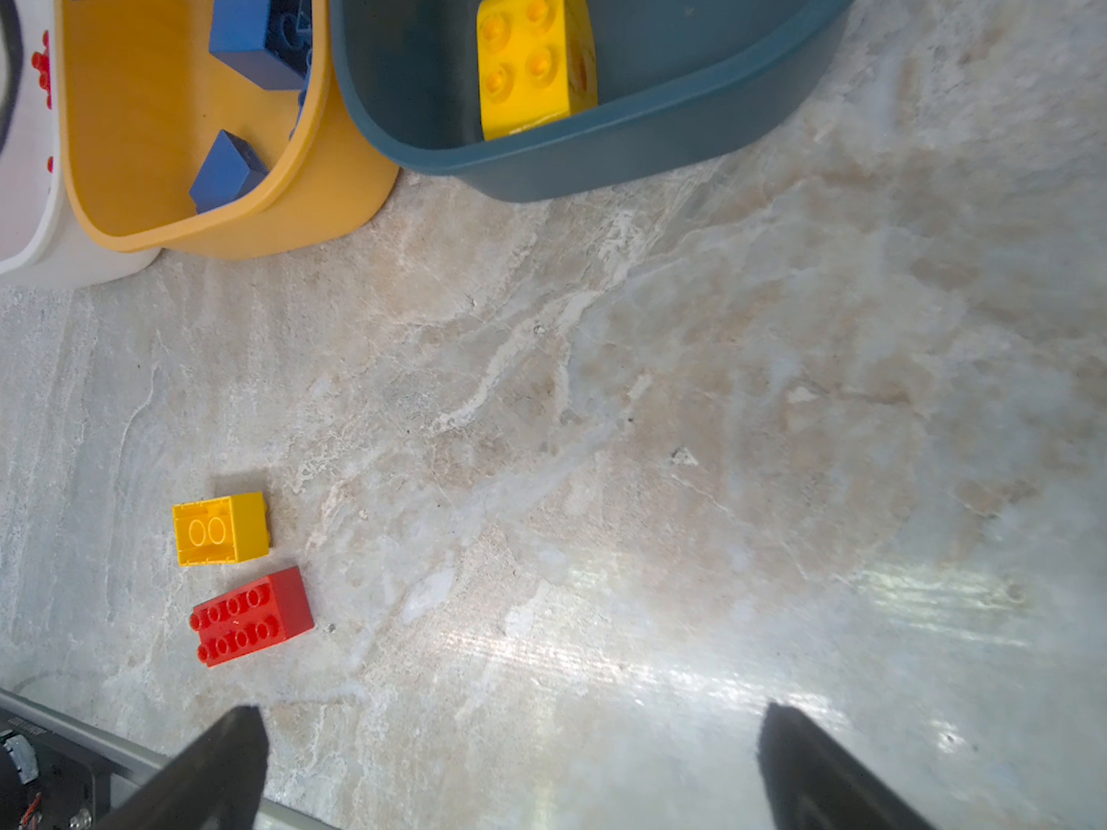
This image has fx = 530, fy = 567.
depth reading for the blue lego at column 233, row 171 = 26.4 centimetres.
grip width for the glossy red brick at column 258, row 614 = 3.2 centimetres.
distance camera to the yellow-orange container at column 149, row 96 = 27.4 centimetres.
